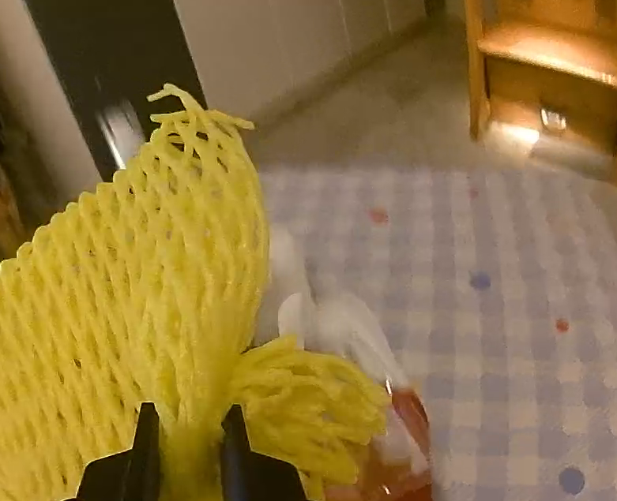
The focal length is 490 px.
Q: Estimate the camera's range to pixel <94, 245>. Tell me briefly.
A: 5.8 inches from the camera.
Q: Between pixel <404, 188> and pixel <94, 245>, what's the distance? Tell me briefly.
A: Close to 11.2 inches.
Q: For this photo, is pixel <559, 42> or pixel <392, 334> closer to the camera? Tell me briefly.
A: Looks like pixel <392, 334>.
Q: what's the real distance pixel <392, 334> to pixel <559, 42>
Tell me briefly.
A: roughly 49.6 inches
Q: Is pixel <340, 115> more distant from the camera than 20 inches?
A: Yep
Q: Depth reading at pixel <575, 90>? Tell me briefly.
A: Looks like 45.0 inches.
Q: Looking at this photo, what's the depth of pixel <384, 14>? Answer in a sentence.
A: It's roughly 75.5 inches from the lens.
